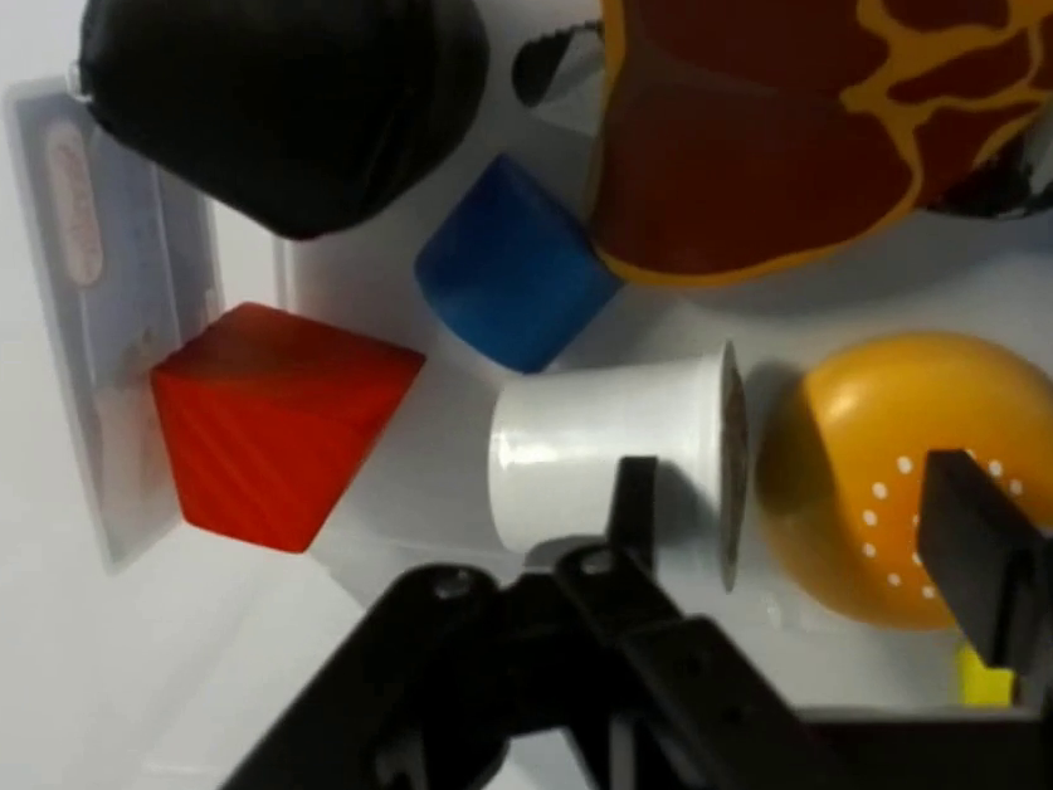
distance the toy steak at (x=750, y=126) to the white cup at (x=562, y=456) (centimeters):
6.7
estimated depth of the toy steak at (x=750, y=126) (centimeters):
15.8
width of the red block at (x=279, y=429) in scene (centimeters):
4.0
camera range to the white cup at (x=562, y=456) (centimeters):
16.9
